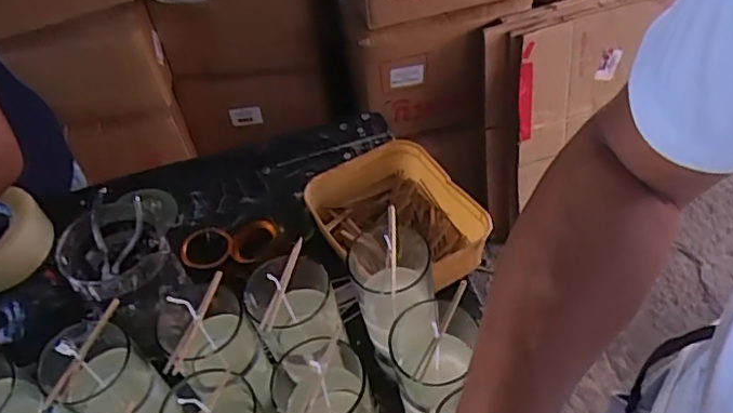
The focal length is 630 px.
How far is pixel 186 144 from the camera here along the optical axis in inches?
66.68

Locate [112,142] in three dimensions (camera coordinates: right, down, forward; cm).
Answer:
(-62.7, -15.9, 159.4)

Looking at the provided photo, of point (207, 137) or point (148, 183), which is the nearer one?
point (148, 183)

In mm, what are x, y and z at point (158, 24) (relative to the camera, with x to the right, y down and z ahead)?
(-494, -434, 1529)

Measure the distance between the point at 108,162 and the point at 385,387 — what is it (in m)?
1.224

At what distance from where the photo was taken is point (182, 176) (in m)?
0.907

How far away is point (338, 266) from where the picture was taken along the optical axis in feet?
2.536

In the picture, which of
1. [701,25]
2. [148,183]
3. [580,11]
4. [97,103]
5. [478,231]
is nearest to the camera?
[701,25]

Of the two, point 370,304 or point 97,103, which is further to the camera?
point 97,103

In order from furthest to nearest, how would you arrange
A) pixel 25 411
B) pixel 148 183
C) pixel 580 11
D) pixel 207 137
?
1. pixel 207 137
2. pixel 580 11
3. pixel 148 183
4. pixel 25 411

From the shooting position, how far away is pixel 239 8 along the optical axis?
58.18 inches

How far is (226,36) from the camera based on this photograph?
1537mm

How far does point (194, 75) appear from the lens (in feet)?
5.326

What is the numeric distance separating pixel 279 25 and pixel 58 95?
51.9 centimetres

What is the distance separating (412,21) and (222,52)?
51.0 centimetres

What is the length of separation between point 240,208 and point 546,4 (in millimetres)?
861

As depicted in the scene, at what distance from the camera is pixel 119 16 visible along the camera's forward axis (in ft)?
4.670

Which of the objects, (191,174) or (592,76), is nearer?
(191,174)

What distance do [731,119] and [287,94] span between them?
1.516 metres

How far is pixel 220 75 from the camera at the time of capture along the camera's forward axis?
64.20 inches

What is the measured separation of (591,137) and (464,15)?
1.030 meters

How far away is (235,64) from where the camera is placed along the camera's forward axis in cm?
160.8

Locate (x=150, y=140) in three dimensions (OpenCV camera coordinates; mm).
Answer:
(-546, -169, 1626)
